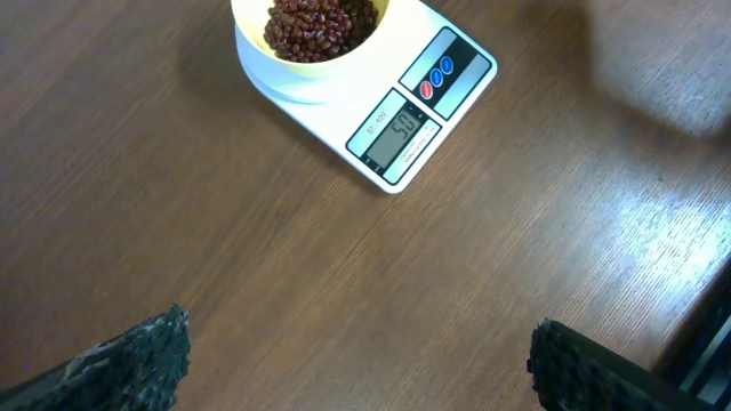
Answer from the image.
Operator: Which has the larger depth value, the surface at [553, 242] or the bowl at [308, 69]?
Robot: surface at [553, 242]
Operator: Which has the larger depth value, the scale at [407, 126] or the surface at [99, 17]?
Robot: surface at [99, 17]
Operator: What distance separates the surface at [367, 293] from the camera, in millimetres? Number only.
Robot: 320
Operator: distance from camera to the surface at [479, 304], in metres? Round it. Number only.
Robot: 0.31
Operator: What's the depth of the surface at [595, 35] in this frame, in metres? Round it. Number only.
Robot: 0.34
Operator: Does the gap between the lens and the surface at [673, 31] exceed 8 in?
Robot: yes
